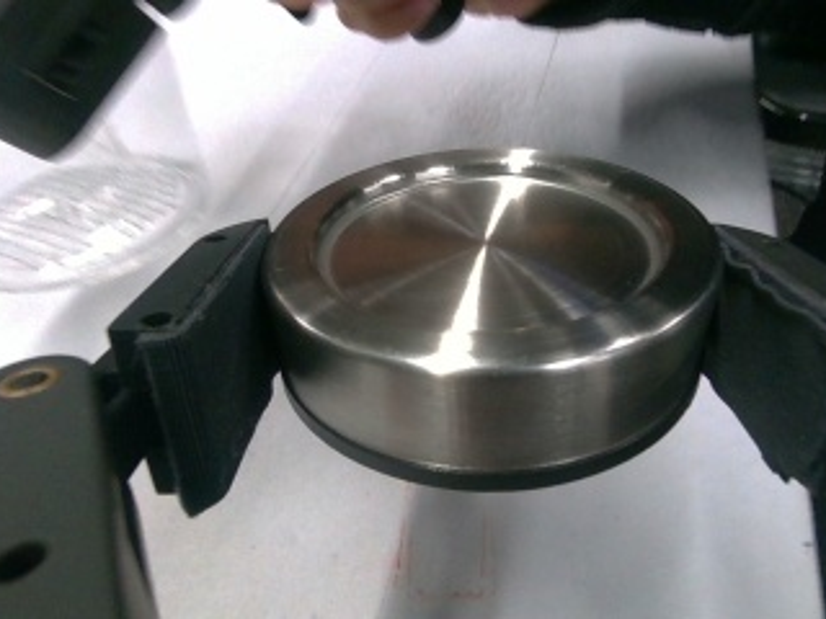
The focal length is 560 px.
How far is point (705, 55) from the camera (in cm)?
31.1
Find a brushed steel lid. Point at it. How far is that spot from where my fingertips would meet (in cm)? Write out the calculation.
Where the fingertips would meet: at (476, 285), depth ≈ 10.8 cm
Brushed steel lid: at (491, 277), depth ≈ 9.5 cm
Forward = object depth - fingertip depth = 9.5 - 10.8 = -1.3 cm
Right of the fingertips ≈ 0.2 cm
Down from the fingertips ≈ -0.1 cm
Total distance = sqrt(forward^2 + right^2 + down^2) = sqrt((-1.3)^2 + 0.2^2 + (-0.1)^2) = 1.3 cm
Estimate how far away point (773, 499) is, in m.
0.161
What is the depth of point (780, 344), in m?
0.080
